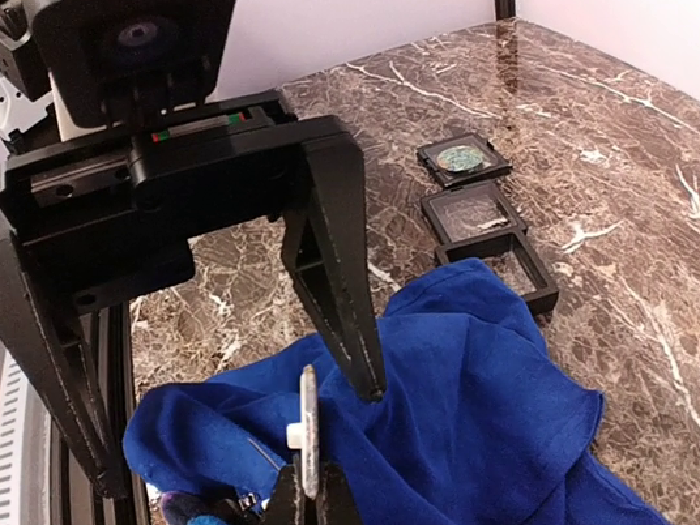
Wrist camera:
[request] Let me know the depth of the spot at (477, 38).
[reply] Estimated at 25.5 inches.
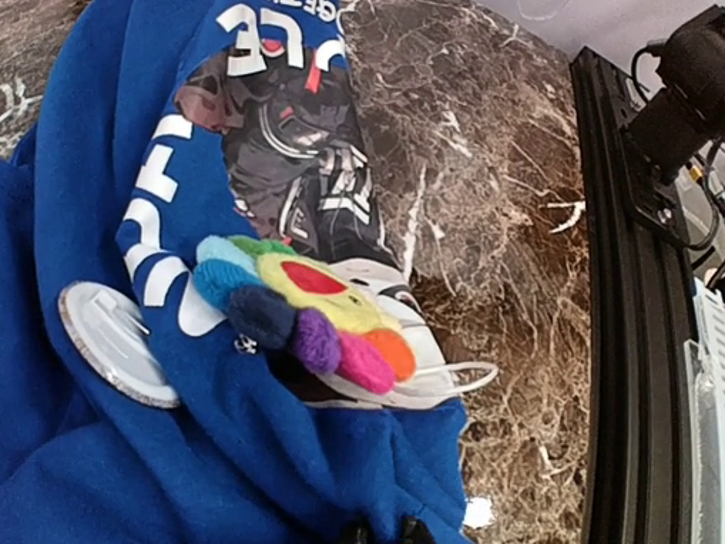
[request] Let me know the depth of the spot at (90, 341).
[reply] Estimated at 4.3 inches.
